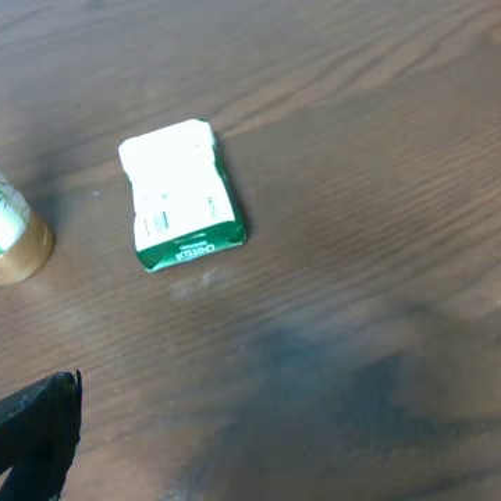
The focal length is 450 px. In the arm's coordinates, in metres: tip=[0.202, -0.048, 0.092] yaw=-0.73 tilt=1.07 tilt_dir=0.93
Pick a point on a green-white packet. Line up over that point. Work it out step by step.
Green-white packet: at (187, 223)
Where the gripper would land: (337, 492)
Gap right in the picture ~ -0.071 m
Gap up in the picture ~ 0.120 m
Picture right, in the arm's axes = (cos(yaw), sin(yaw)) = (cos(-0.73), sin(-0.73)) = (0.745, -0.667)
Picture up, in the arm's axes = (-sin(yaw), cos(yaw)) = (0.667, 0.745)
Move = gap right * picture right + gap up * picture up = -0.071 * (0.745, -0.667) + 0.120 * (0.667, 0.745) = (0.027, 0.137) m
Goal = tip + move = (0.202, -0.048) + (0.027, 0.137) = (0.229, 0.089) m
Length of the move = sqrt(0.027**2 + 0.137**2) = 0.140 m
Lined up before moving (within 0.02 m)? 0.140 >= 0.02, so no
